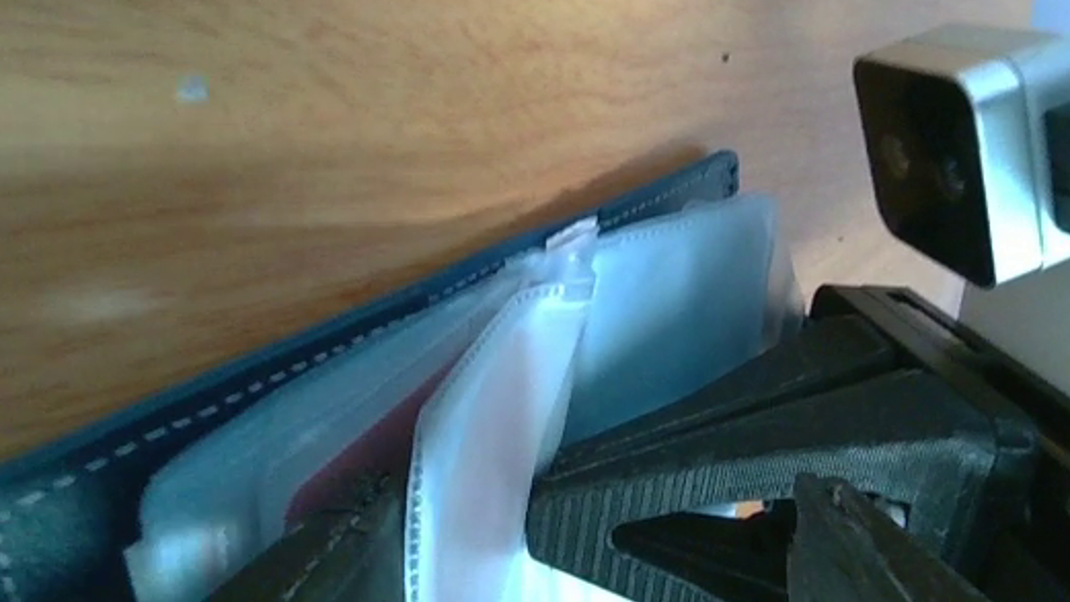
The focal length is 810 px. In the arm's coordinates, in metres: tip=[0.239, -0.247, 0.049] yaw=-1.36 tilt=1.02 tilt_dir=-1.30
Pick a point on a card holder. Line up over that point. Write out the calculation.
Card holder: at (44, 522)
Spot straight below the gripper: (458, 453)
Gap right in the image: about -0.042 m
Gap up in the image: about 0.011 m (as if seen from straight overhead; perspective puts the point's pixel below the landing spot)
Image right, in the arm's axes = (cos(yaw), sin(yaw)) = (cos(-1.36), sin(-1.36)) = (0.209, -0.978)
Image up, in the arm's axes = (-sin(yaw), cos(yaw)) = (0.978, 0.209)
Move = gap right * image right + gap up * image up = -0.042 * (0.209, -0.978) + 0.011 * (0.978, 0.209) = (0.002, 0.043) m
Goal = tip + move = (0.239, -0.247) + (0.002, 0.043) = (0.241, -0.204) m
Distance to move = sqrt(0.002^2 + 0.043^2) = 0.043 m
Lined up before the move (within 0.02 m)? 0.043 >= 0.02, so no
